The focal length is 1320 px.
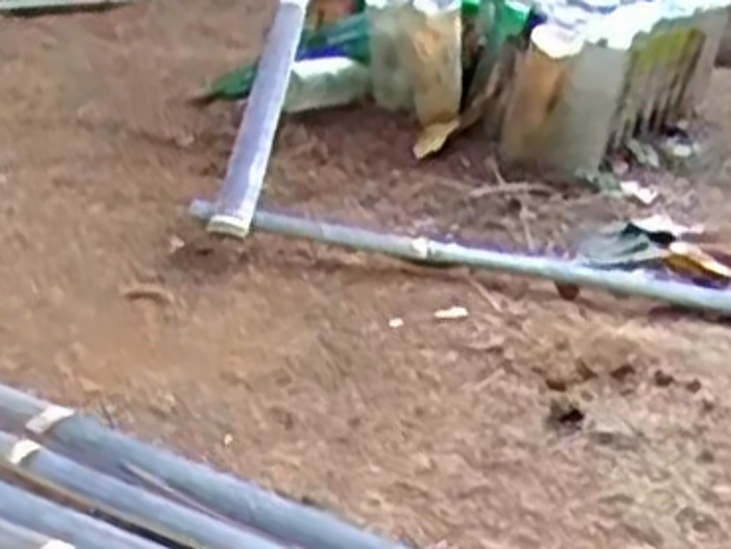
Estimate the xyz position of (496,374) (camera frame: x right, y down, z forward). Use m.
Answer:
(0.109, 0.083, 1.105)

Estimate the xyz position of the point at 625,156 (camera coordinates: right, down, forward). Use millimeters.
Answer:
(334, -151, 1718)

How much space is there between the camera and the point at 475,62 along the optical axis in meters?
1.719

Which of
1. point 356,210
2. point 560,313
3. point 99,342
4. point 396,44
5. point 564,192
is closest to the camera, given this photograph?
point 99,342

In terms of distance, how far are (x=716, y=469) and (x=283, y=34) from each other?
2.764 ft

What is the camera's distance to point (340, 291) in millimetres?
1238

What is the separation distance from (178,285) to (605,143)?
0.686m

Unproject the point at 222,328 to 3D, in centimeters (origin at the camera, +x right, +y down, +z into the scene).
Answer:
(-12.4, 4.7, 113.6)

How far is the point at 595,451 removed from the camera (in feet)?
3.315

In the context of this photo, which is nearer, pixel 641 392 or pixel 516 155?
pixel 641 392

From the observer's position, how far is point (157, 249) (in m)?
1.327

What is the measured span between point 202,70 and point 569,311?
3.709 ft

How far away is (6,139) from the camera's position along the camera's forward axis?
5.137ft

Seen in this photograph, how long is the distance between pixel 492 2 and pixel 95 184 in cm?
62.8

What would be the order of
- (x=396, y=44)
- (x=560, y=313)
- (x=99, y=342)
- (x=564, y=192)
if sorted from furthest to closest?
(x=396, y=44)
(x=564, y=192)
(x=560, y=313)
(x=99, y=342)

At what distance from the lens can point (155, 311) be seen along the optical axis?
1.155m

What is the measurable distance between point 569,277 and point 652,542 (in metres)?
0.491

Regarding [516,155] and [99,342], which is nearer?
[99,342]

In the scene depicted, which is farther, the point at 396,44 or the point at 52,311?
the point at 396,44

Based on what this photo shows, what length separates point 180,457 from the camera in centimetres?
89.3

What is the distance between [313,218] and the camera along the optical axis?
138.1 cm

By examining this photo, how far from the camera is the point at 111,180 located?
4.889ft

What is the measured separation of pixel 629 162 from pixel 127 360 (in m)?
0.882
